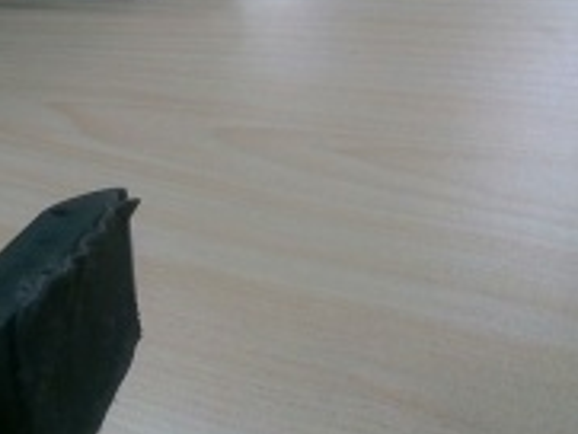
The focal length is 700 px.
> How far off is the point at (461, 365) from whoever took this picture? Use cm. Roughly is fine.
16
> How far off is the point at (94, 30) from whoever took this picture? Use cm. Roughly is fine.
35
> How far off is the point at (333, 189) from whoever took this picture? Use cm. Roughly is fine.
22
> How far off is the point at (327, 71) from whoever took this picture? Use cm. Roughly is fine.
28
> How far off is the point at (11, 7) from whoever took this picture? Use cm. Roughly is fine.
39
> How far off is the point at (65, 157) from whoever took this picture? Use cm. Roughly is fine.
26
